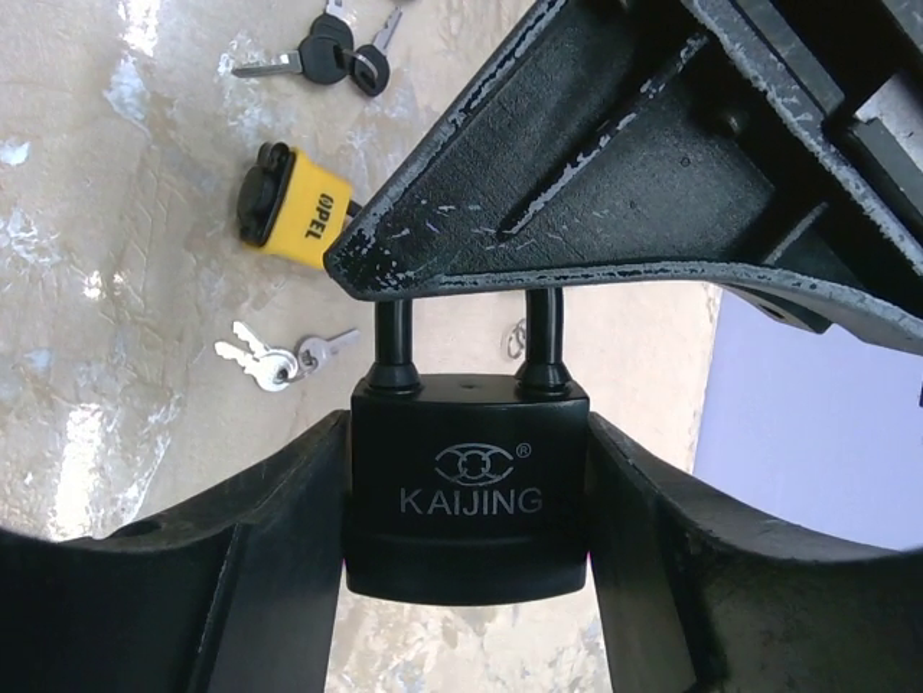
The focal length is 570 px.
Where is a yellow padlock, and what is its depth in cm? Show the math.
Pixel: (296, 210)
Endpoints: (269, 253), (315, 165)
Size in the image = sqrt((315 - 269)**2 + (253 - 165)**2) = 99 px
True size ~ 4.5 cm
Depth = focal length * true size / size in the image = 570 * 4.5 / 99 = 25.9 cm
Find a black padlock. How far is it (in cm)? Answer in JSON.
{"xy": [469, 500], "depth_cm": 12.2}
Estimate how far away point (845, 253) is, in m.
0.110
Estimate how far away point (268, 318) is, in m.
0.278
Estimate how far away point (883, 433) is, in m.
0.496
